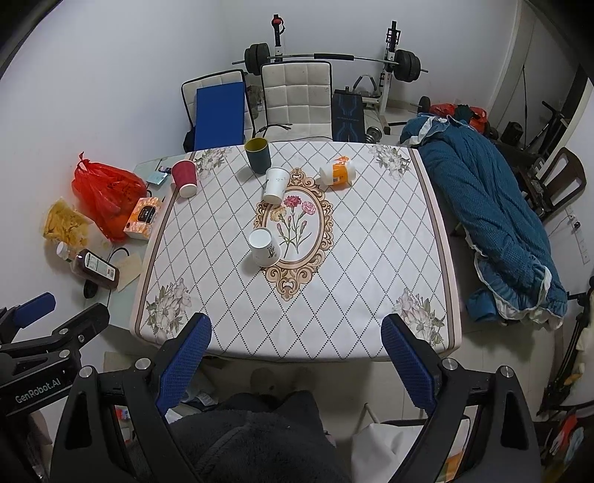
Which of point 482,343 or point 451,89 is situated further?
point 451,89

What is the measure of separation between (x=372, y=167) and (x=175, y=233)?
67.1cm

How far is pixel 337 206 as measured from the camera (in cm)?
63.8

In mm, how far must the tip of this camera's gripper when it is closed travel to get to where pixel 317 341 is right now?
396

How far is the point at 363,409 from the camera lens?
0.972 meters

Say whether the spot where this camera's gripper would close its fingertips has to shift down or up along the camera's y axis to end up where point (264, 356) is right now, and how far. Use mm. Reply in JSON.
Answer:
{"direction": "down", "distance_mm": 202}

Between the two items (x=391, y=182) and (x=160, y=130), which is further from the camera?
(x=160, y=130)

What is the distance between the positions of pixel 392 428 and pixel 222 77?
72.55 inches

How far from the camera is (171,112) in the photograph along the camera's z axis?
1008mm

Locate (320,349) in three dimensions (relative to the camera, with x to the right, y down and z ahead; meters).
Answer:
(0.056, 0.216, 0.479)

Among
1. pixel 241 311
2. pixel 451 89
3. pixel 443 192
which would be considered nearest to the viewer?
pixel 241 311

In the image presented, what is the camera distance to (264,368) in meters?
1.092

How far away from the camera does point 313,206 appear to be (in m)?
0.643

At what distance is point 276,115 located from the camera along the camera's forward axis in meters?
1.254

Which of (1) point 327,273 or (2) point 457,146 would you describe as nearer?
(1) point 327,273

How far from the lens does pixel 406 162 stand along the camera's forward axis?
2.316ft

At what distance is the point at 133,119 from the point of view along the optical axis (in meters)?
0.722

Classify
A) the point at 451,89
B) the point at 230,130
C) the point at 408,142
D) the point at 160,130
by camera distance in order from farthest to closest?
the point at 451,89 → the point at 408,142 → the point at 230,130 → the point at 160,130

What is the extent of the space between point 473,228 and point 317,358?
45.84 inches

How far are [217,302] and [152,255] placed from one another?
287 mm

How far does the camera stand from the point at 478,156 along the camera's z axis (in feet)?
3.825

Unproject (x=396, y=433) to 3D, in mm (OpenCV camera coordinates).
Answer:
(324, 581, 507)

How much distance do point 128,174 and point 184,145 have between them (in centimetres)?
71.1

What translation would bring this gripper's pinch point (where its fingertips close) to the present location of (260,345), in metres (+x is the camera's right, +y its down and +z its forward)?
(-0.082, 0.176, 0.360)

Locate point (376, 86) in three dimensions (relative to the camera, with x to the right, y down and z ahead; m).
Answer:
(0.843, -1.726, 1.817)

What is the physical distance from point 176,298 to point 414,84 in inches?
112.26

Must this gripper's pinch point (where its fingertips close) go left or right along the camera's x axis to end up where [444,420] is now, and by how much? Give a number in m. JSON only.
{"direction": "right", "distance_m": 0.046}
